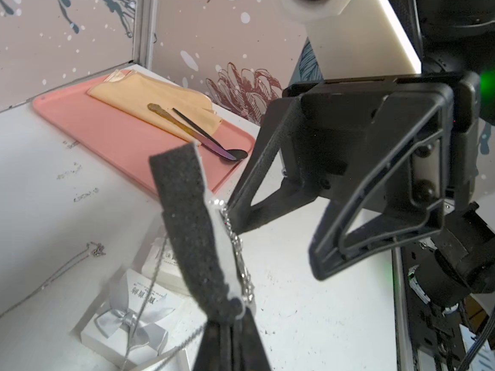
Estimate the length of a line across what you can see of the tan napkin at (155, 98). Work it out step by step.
Real size ~ 28.2 cm
Opposite edges: (108, 76), (217, 128)
Size in pixels = sqrt((217 - 108)**2 + (128 - 76)**2) = 121 px
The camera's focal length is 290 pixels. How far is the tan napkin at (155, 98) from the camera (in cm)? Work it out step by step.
Distance = focal length * real size / size in pixels = 290 * 28.2 / 121 = 67.6 cm
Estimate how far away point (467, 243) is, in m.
0.373
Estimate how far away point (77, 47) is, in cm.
65.1
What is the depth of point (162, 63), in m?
0.846
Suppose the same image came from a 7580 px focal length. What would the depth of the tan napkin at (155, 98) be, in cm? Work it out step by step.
Distance = focal length * real size / size in pixels = 7580 * 28.2 / 121 = 1766.6 cm
